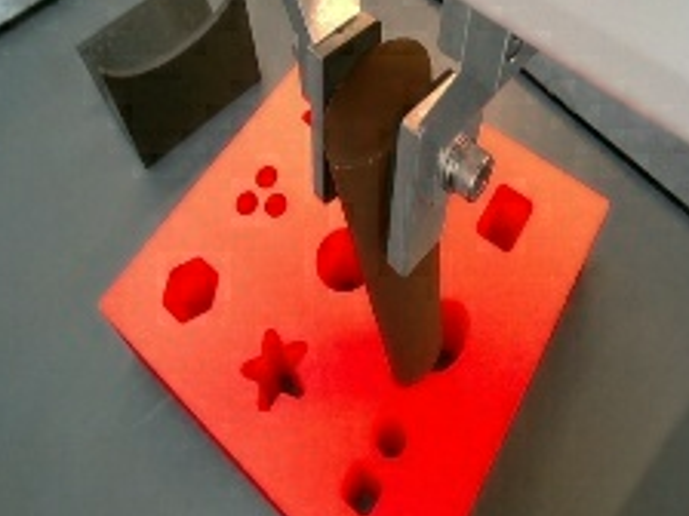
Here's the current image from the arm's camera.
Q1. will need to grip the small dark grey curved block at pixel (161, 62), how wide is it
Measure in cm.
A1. 11.6 cm

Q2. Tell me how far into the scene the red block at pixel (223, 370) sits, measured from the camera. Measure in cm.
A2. 27.2 cm

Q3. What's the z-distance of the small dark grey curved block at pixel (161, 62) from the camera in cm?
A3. 36.6 cm

